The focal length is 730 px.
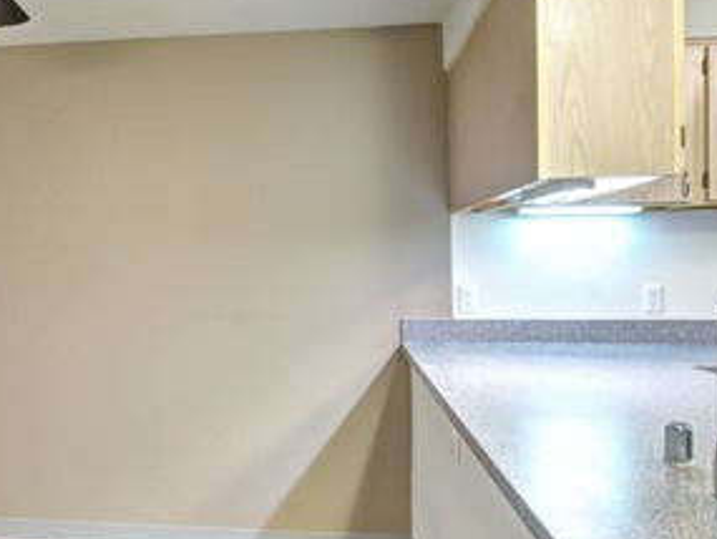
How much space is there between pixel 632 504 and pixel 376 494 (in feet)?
7.64

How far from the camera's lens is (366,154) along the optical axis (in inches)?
135

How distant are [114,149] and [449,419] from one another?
210 centimetres

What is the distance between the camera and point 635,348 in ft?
10.6

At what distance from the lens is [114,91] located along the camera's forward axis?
335 cm

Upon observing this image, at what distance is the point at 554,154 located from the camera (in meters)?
1.99

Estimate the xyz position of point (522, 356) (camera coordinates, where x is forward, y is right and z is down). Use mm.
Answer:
(2976, 599, 332)

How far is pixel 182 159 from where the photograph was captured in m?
3.37

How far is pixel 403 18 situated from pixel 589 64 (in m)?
1.53

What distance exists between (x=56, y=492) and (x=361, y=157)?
2.15 m

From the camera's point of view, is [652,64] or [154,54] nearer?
[652,64]

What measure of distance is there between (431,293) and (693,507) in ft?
7.29

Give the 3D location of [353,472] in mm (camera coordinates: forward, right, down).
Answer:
(3447, -44, 935)

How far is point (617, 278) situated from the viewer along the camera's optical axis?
3396 millimetres

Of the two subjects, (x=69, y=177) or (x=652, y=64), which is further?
(x=69, y=177)

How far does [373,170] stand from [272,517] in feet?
5.50

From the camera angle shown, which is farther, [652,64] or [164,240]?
[164,240]

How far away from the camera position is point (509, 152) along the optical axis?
2305 mm

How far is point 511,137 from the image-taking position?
2.27 meters

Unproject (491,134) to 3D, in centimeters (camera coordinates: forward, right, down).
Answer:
(254, 42, -45)

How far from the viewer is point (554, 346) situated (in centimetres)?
327
